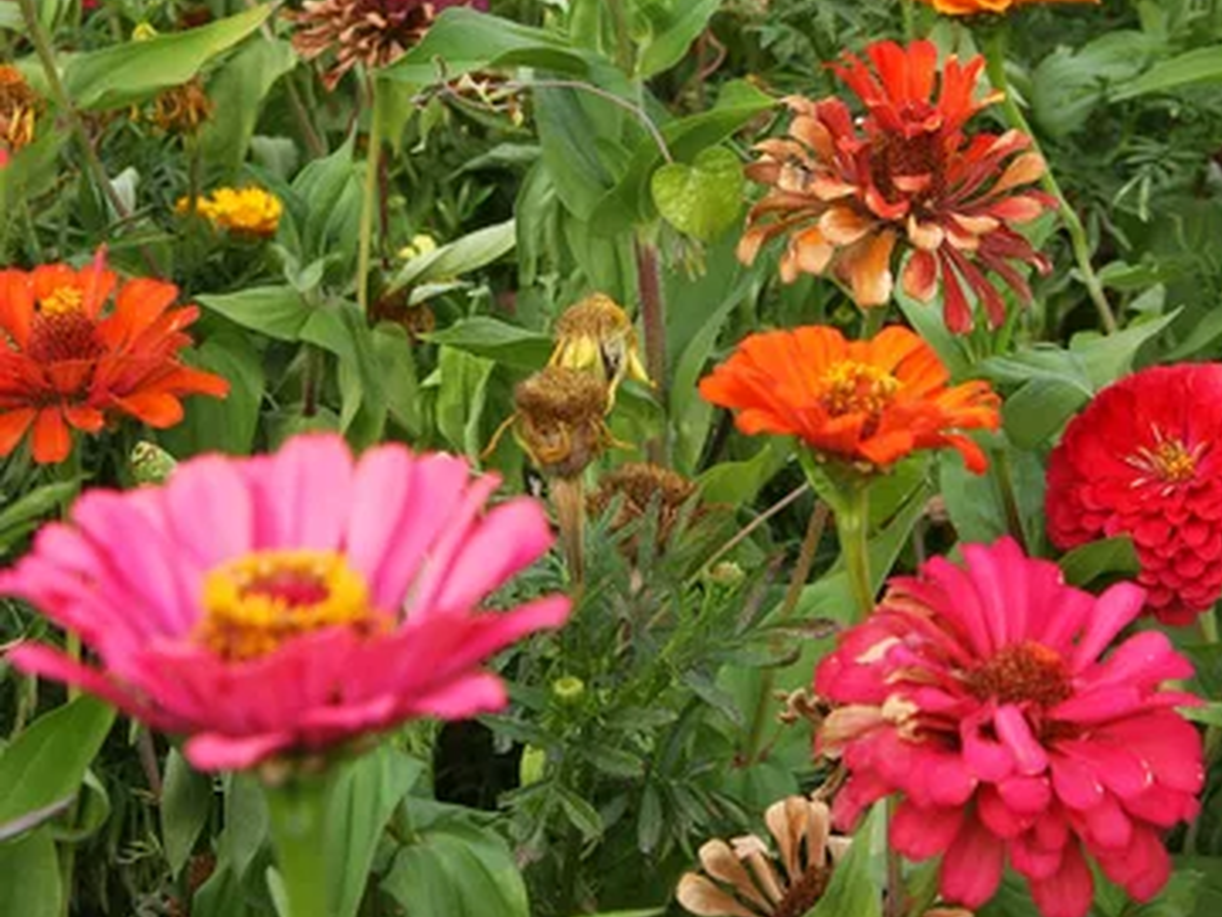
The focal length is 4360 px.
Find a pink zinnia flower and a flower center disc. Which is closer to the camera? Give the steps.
Pink zinnia flower: pixel (1013, 731), depth ≈ 82.7 cm
Flower center disc: pixel (283, 602), depth ≈ 67.7 cm
Compare the depths: 67.7 < 82.7
Answer: flower center disc
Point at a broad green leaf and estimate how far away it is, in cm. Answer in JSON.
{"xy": [154, 62], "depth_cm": 114.7}
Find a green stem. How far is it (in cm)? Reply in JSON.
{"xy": [303, 881], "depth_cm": 71.0}
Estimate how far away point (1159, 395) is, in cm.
104.2
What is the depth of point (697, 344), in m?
1.131
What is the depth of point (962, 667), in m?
0.860
